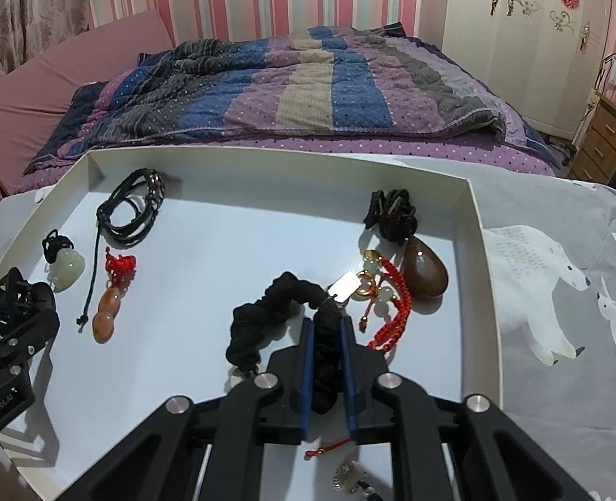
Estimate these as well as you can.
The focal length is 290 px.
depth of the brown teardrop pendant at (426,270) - 14.5 centimetres
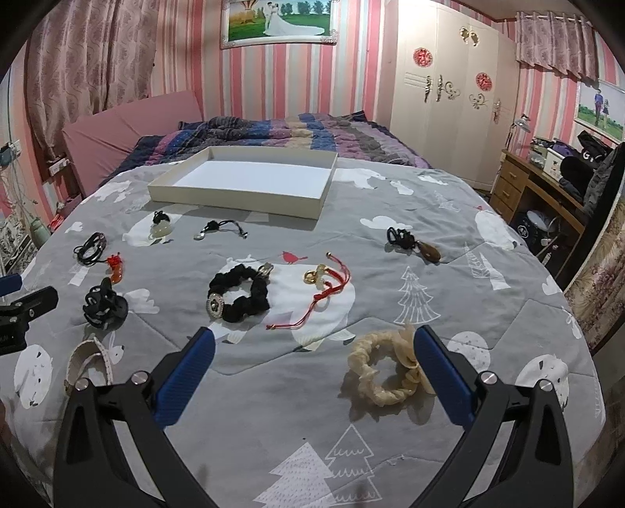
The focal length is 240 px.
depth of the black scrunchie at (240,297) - 21.2 centimetres
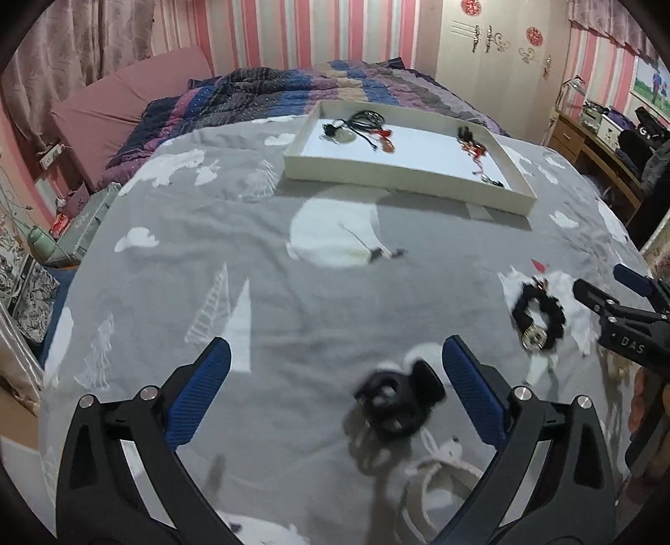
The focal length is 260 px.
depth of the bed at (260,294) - 20.9 centimetres
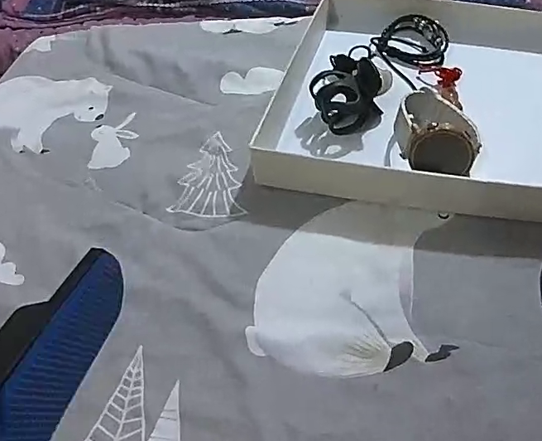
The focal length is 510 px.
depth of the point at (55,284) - 30.4 centimetres
